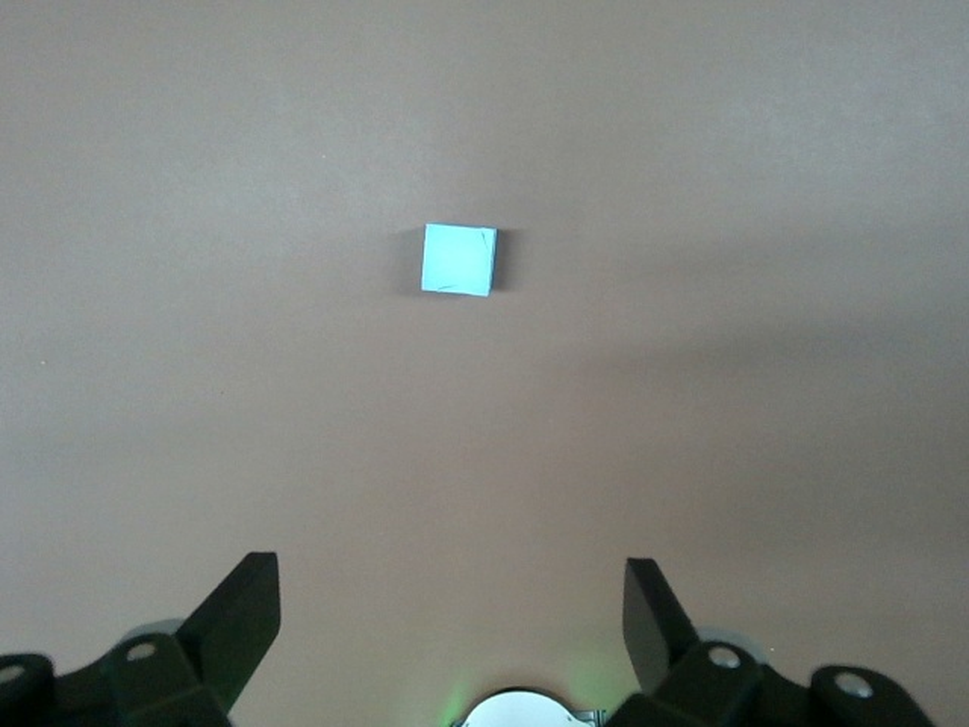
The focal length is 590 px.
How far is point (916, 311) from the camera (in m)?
0.581
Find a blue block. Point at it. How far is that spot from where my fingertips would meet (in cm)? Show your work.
Where the fingertips would meet: pixel (452, 591), depth ≈ 16.4 cm
Blue block: pixel (458, 259), depth ≈ 52.7 cm
Ahead = object depth − fingertip depth = 52.7 − 16.4 = 36.3 cm
Right of the fingertips ≈ -1.8 cm
Down from the fingertips ≈ -16.1 cm
Straight-line distance = √(ahead² + right² + down²) = √(36.3² + (-1.8)² + (-16.1)²) = 39.8 cm
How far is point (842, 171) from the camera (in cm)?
55.1
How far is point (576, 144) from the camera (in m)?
0.555
